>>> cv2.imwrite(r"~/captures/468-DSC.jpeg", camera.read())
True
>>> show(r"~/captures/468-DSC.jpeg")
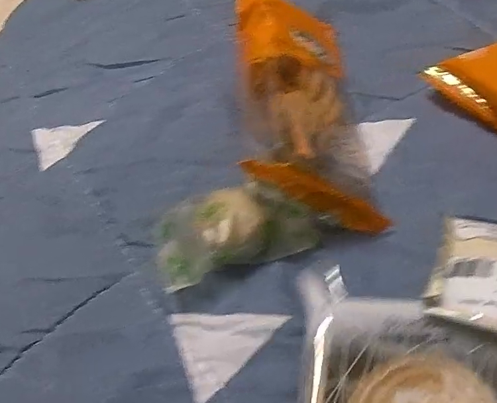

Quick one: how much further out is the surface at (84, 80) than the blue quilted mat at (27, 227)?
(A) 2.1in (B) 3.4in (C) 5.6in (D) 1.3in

(A) 2.1in

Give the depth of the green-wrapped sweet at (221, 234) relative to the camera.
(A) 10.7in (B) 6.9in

(B) 6.9in

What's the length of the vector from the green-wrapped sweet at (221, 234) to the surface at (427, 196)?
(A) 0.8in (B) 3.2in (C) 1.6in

(B) 3.2in

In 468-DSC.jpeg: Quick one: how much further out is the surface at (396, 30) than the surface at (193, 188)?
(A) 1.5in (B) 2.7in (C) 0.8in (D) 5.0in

(A) 1.5in

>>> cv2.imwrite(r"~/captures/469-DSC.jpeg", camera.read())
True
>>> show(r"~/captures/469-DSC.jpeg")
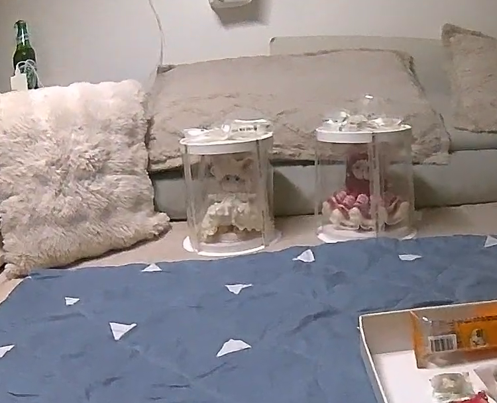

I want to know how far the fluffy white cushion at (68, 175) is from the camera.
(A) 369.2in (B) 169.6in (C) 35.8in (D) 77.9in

(C) 35.8in

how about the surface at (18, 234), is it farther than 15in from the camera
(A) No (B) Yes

(B) Yes

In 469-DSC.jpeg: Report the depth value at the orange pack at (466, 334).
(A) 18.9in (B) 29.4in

(A) 18.9in

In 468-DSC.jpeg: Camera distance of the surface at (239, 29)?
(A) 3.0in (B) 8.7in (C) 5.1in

(B) 8.7in

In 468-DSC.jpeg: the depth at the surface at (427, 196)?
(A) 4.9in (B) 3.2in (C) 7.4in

(C) 7.4in

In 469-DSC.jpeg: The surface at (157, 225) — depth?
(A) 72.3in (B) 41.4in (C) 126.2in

(B) 41.4in

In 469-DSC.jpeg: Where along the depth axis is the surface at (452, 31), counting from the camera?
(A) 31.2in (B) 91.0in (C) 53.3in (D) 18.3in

(C) 53.3in

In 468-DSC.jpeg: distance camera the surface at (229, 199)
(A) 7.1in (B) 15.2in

(A) 7.1in

